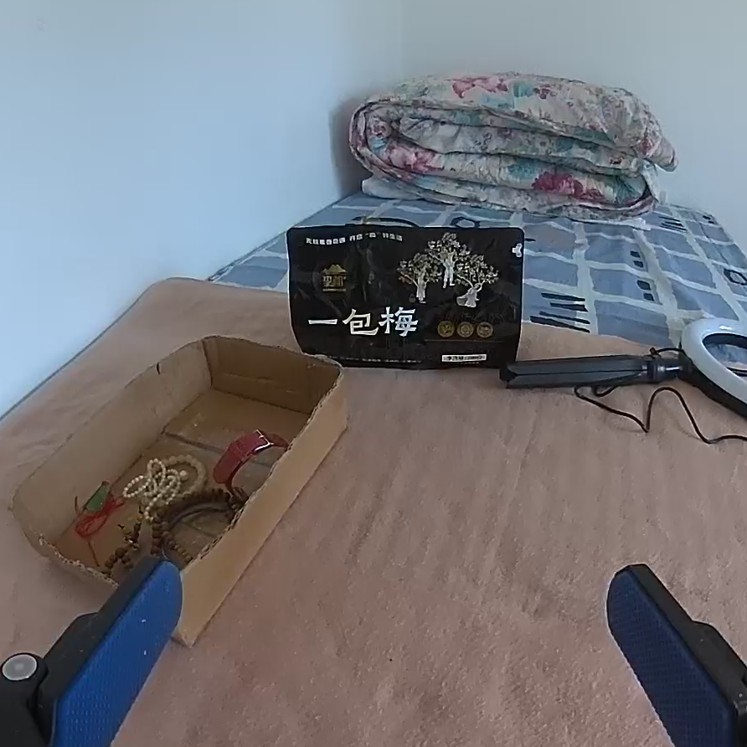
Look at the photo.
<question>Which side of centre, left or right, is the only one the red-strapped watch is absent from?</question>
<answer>right</answer>
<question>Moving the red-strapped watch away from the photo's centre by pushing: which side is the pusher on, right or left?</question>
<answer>right</answer>
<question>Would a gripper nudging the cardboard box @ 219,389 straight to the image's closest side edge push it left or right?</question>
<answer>left</answer>
